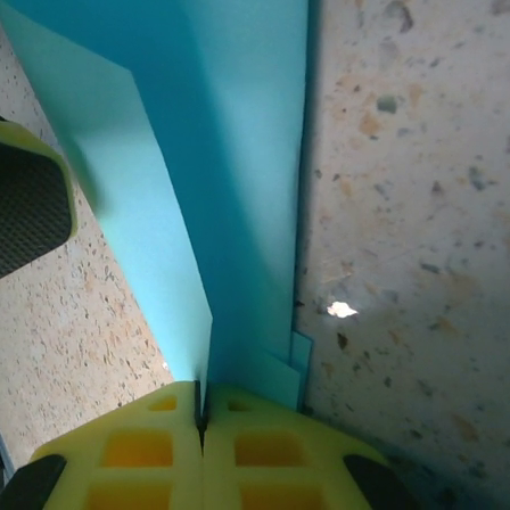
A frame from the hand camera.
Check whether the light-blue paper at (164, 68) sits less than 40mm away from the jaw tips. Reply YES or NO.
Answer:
NO
